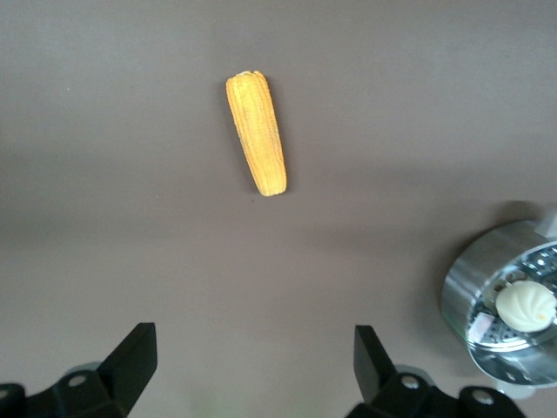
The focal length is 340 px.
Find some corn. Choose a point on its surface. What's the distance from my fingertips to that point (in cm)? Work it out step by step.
Where the fingertips would meet: at (258, 333), depth ≈ 16.4 cm
Corn: at (248, 93), depth ≈ 39.0 cm
Forward = object depth − fingertip depth = 39.0 − 16.4 = 22.6 cm
Right of the fingertips ≈ -2.7 cm
Down from the fingertips ≈ -19.5 cm
Distance = √(forward² + right² + down²) = √(22.6² + (-2.7)² + (-19.5)²) = 30.0 cm
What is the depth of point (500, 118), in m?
0.448
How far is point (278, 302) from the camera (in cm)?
53.3
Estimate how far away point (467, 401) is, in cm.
9.5
